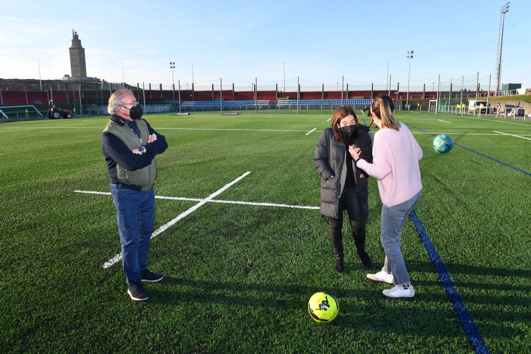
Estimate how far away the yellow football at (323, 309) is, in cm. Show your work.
Endpoints: (323, 292), (323, 322)
True span: about 28.4 cm
Span in the image = 322 - 292 = 30 px
Focal length: about 340 px
Depth = focal length * true span / span in the image = 340 * 28.4 / 30 = 321.9 cm
